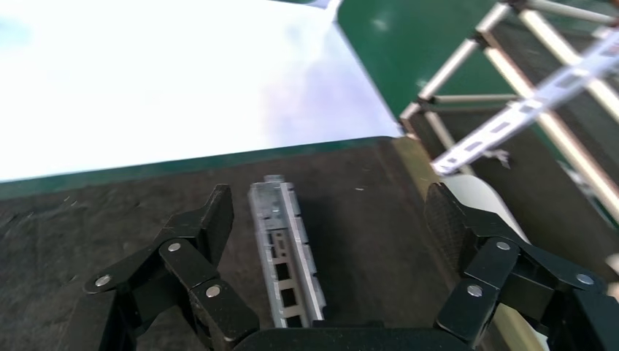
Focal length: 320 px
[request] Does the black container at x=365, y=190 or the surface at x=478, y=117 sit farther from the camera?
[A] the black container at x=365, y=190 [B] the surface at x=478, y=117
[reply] [B]
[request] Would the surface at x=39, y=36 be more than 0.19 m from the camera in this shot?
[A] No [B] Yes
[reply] [B]
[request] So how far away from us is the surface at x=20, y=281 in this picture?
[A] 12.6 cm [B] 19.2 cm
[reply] [B]
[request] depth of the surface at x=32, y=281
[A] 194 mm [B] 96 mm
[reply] [A]
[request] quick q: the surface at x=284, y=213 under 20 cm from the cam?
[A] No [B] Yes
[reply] [A]
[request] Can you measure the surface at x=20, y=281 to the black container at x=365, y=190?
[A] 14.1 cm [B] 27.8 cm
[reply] [B]
